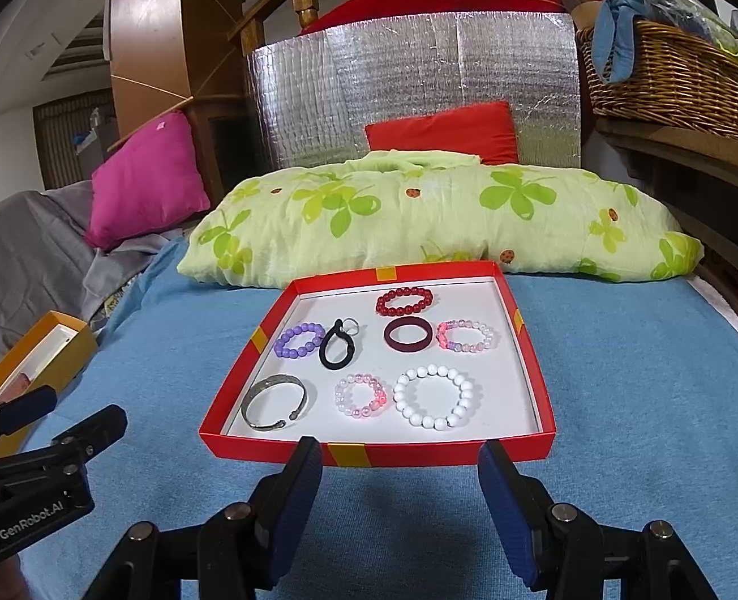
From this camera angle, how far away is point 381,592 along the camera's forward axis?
0.143 m

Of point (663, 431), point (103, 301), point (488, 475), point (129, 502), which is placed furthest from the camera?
point (103, 301)

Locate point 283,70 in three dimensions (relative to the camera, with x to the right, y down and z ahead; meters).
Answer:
(-0.283, -0.746, 0.919)

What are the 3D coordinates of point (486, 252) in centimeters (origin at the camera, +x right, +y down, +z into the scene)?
(14.4, -6.2, 41.3)

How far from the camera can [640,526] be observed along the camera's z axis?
0.433 feet

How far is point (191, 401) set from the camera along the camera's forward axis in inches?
12.81

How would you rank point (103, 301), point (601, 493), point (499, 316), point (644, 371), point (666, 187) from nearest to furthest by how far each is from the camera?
point (601, 493)
point (644, 371)
point (499, 316)
point (103, 301)
point (666, 187)

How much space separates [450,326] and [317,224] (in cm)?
24.3

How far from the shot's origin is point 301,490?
8.9 centimetres

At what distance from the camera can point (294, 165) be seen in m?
1.095

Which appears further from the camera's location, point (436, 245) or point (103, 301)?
point (103, 301)

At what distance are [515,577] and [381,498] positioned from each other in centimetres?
10.2

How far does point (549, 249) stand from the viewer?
393 mm

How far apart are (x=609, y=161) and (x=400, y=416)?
104.7 cm

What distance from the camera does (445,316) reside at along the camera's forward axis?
36.6cm

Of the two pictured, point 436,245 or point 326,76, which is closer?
point 436,245

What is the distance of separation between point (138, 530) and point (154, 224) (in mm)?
929

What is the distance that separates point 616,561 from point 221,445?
0.873 ft

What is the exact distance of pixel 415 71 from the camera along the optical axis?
852mm

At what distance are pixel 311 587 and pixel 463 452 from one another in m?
0.131

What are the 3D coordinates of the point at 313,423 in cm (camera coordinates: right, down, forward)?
(-4.6, 9.8, 26.6)

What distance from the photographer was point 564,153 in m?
0.818

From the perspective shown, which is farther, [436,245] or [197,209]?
[197,209]
